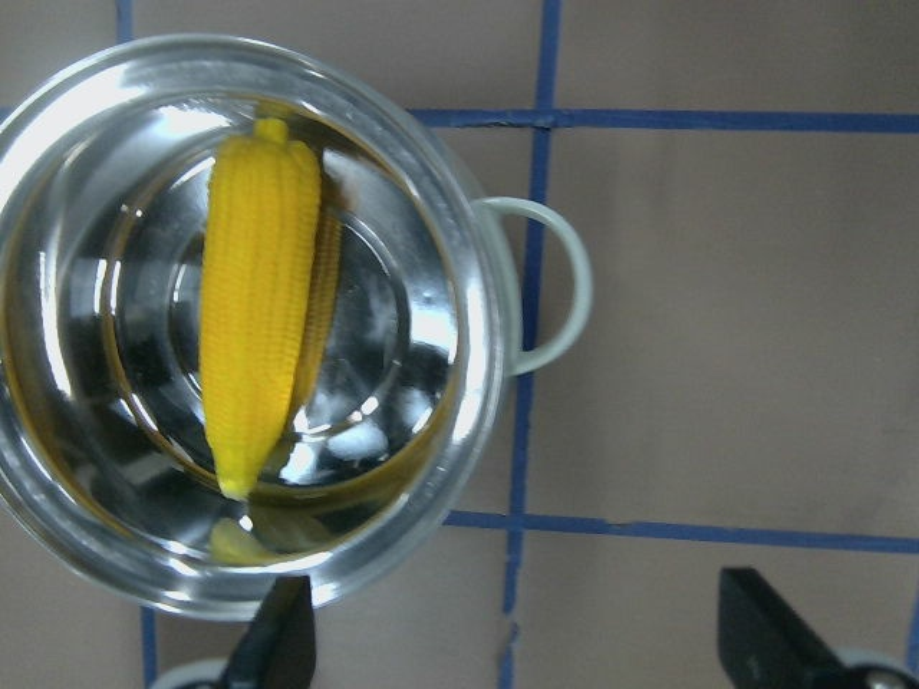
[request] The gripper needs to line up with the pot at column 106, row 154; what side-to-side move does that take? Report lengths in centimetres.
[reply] The sideways correction needed to align the end effector with the pot at column 106, row 154 is 17 centimeters to the left.
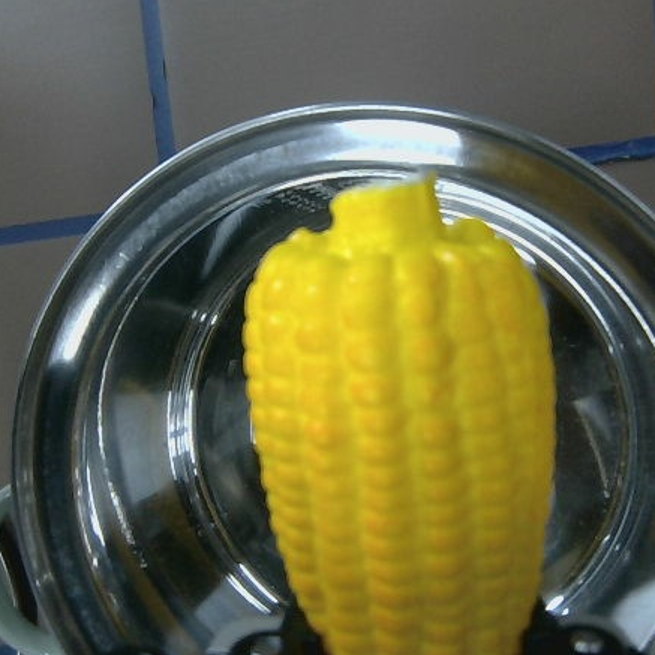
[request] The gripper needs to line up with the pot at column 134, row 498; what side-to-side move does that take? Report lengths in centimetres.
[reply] The sideways correction needed to align the end effector with the pot at column 134, row 498 is 10 centimeters to the left.
